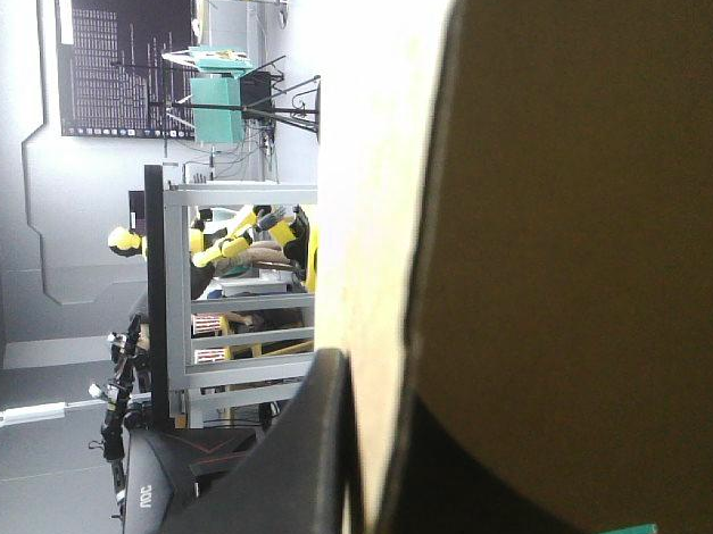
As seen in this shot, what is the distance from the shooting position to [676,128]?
0.268 feet

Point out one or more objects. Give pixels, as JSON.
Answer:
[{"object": "box", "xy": [367, 165]}]

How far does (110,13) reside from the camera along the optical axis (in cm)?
432.6

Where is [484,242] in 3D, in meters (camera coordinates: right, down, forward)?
(0.020, -0.004, 0.086)

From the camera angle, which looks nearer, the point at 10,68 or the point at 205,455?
the point at 205,455

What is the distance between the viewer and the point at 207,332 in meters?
2.754

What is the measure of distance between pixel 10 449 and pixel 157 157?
2378mm

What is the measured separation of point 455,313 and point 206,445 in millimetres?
1548

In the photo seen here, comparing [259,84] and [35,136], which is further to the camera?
[35,136]

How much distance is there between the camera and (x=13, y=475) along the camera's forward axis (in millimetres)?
3512

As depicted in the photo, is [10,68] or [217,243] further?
[10,68]

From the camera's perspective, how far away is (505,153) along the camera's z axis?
8.2 cm

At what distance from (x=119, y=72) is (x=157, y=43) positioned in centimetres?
37.6

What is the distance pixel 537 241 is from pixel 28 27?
5225 mm

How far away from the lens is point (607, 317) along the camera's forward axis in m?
0.091

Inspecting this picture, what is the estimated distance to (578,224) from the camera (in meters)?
0.086

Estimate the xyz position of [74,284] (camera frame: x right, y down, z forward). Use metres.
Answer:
(-2.401, 0.147, 4.816)

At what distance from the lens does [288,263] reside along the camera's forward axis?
3309 mm
